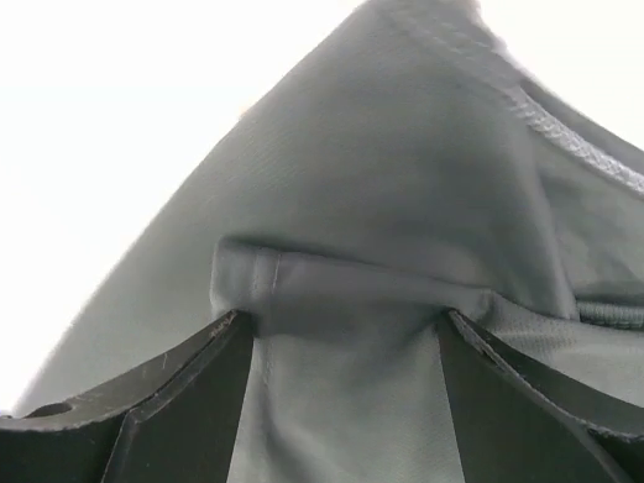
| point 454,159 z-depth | 131 mm |
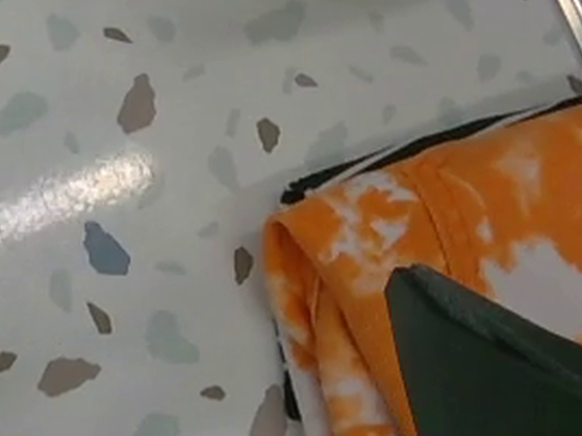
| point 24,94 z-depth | 287 mm |
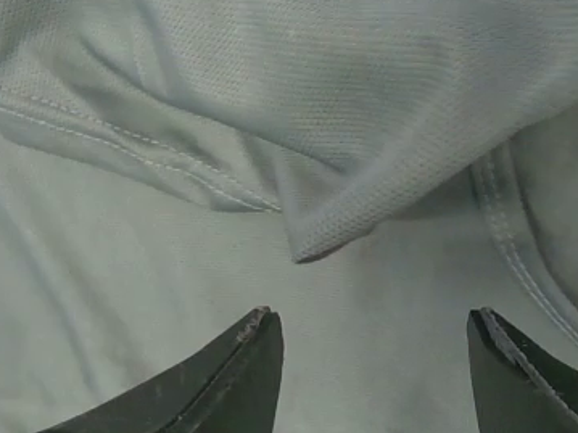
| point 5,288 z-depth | 262 mm |
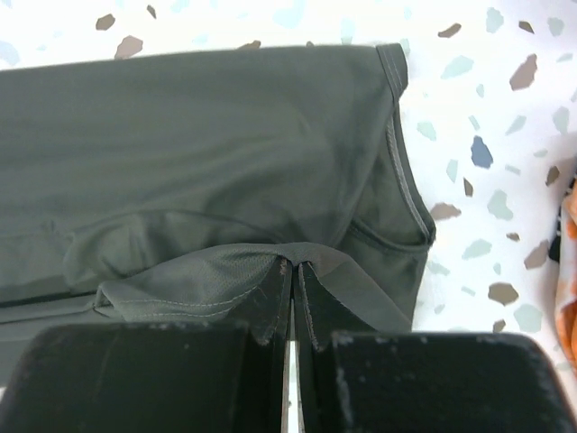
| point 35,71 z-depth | 231 mm |
